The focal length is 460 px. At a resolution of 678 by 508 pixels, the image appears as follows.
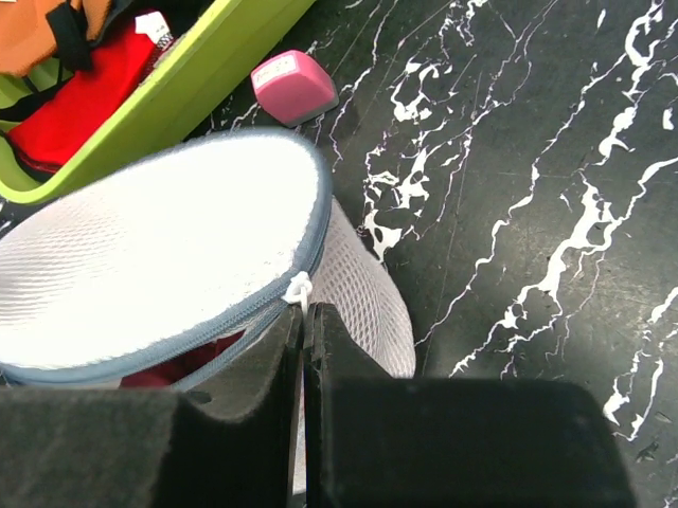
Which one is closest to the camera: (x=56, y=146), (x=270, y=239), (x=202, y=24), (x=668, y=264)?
(x=270, y=239)

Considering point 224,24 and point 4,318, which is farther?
point 224,24

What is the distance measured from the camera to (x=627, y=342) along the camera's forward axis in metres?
0.235

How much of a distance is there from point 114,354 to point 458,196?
0.211 m

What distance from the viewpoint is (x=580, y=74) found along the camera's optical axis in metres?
0.259

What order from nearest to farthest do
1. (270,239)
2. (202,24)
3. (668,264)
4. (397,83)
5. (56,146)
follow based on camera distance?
(270,239) < (668,264) < (202,24) < (397,83) < (56,146)

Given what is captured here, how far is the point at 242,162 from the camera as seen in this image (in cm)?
18.9

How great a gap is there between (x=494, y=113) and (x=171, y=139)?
23.2 centimetres

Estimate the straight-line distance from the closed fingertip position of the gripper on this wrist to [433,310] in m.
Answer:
0.144

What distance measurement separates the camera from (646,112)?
0.799 feet

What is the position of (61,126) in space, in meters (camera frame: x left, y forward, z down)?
(0.226, 0.369, -0.104)

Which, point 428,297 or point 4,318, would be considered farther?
point 428,297

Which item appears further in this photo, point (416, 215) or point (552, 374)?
point (416, 215)

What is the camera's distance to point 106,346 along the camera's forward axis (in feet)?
0.434

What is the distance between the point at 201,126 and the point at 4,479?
365 mm

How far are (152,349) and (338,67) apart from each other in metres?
0.254

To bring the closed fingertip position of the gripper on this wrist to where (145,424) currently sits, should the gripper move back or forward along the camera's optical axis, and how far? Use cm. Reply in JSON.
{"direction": "back", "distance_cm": 11.6}

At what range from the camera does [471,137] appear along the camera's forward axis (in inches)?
10.98

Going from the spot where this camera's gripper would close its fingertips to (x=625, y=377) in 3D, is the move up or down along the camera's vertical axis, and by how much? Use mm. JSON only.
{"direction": "down", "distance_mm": 44}

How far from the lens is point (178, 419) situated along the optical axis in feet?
0.127

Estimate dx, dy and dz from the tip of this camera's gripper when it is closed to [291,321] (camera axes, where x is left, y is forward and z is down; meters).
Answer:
(0.002, -0.027, -0.001)

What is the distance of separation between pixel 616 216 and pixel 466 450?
0.256 metres

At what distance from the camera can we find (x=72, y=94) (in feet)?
1.248

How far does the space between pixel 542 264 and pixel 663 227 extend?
2.36 inches

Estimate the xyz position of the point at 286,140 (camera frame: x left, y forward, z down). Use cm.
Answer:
(2.2, 19.4, -4.8)

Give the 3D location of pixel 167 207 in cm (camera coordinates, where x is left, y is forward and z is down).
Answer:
(6.6, 17.7, -1.8)

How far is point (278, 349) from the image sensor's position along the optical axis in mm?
99
